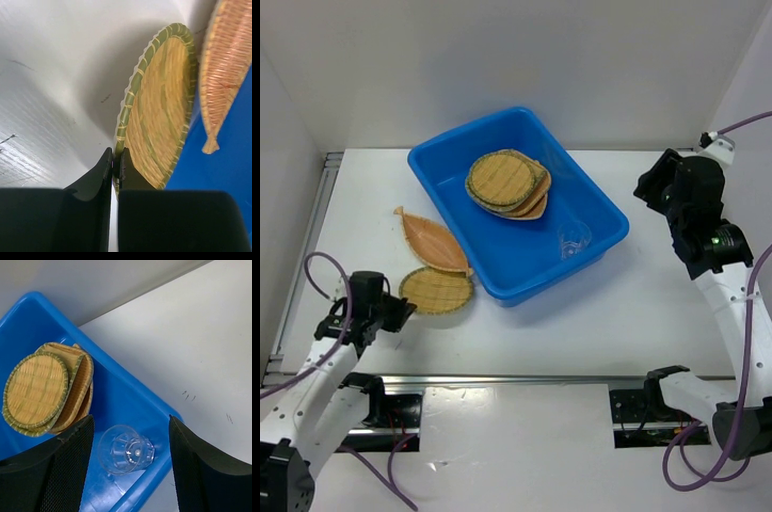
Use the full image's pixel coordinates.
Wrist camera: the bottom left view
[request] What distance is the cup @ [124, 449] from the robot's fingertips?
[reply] 30.0 cm
